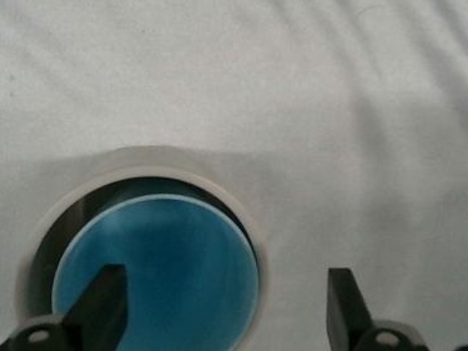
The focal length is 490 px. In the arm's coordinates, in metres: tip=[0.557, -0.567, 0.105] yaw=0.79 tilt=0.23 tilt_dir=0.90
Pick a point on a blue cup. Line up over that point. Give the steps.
Blue cup: at (191, 342)
Going straight down, the gripper lands at: (208, 254)
Gap right in the picture ≈ -0.009 m
Gap up in the picture ≈ -0.033 m
Picture right, in the arm's axes = (cos(yaw), sin(yaw)) = (cos(0.79), sin(0.79)) = (0.704, 0.710)
Picture up, in the arm's axes = (-sin(yaw), cos(yaw)) = (-0.710, 0.704)
Move = gap right × picture right + gap up × picture up = -0.009 × (0.704, 0.710) + (-0.033) × (-0.710, 0.704) = (0.017, -0.030) m
Goal = tip + move = (0.557, -0.567) + (0.017, -0.030) = (0.574, -0.597) m
Distance to move = √(0.017² + (-0.030)²) = 0.034 m
Lined up to begin with (within 0.02 m)? 0.034 ≥ 0.02, so no
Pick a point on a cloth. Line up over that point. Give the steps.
Cloth: at (382, 15)
Going straight down, the gripper lands at: (208, 254)
Gap right in the picture ≈ 0.113 m
Gap up in the picture ≈ 0.112 m
Picture right, in the arm's axes = (cos(yaw), sin(yaw)) = (cos(0.79), sin(0.79)) = (0.704, 0.710)
Picture up, in the arm's axes = (-sin(yaw), cos(yaw)) = (-0.710, 0.704)
Move = gap right × picture right + gap up × picture up = 0.113 × (0.704, 0.710) + 0.112 × (-0.710, 0.704) = (0.000, 0.159) m
Goal = tip + move = (0.557, -0.567) + (0.000, 0.159) = (0.557, -0.408) m
Distance to move = √(0.000² + 0.159²) = 0.159 m
Lined up to begin with (within 0.02 m)? 0.159 ≥ 0.02, so no
